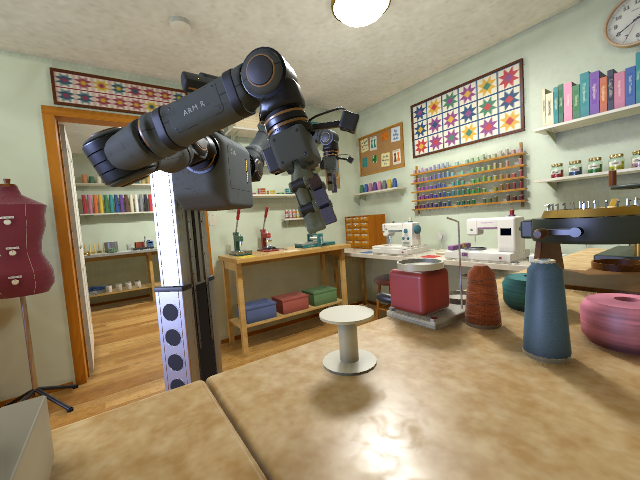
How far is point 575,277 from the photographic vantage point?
2.670 ft

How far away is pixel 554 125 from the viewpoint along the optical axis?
2.005 m

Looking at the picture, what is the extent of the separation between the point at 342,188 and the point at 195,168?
2.962 m

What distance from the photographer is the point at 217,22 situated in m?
1.955

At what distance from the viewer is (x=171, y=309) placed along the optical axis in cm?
101.4

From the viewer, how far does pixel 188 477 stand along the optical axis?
0.262 metres

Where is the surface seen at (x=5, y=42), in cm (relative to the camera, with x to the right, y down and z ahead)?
(-207.3, -130.2, 200.4)

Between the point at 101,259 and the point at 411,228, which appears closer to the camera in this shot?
the point at 411,228

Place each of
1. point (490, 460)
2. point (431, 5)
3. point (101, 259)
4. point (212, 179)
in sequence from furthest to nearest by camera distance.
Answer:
point (101, 259) → point (431, 5) → point (212, 179) → point (490, 460)

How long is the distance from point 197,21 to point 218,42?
0.242 meters

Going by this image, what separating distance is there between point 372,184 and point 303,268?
132.9cm

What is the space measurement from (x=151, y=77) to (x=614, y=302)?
3.196 m

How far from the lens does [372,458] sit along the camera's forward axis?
0.268 m

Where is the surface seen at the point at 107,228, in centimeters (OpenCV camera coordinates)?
(-349.9, -18.9, 500.5)

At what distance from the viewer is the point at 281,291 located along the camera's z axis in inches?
130.43

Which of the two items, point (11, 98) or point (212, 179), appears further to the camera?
point (11, 98)

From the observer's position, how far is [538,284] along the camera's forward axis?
0.412 m

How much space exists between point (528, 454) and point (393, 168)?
3357mm

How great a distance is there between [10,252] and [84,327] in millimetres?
884

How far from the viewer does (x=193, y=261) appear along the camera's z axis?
1059 millimetres

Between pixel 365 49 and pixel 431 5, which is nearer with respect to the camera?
pixel 431 5

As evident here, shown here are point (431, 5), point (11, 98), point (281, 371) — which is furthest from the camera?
point (11, 98)

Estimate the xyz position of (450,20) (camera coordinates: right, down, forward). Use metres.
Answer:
(0.903, -1.519, 2.103)
